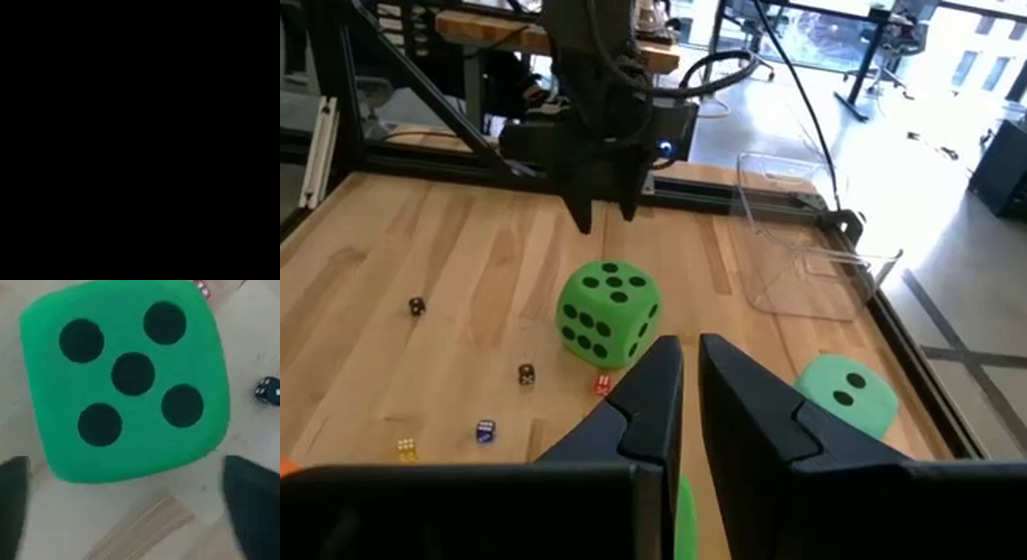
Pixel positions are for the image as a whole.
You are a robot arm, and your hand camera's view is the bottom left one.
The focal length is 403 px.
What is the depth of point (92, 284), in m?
0.156
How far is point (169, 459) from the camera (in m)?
0.156
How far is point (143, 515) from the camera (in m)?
0.237
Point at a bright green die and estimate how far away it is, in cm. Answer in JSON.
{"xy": [124, 377], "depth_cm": 15.3}
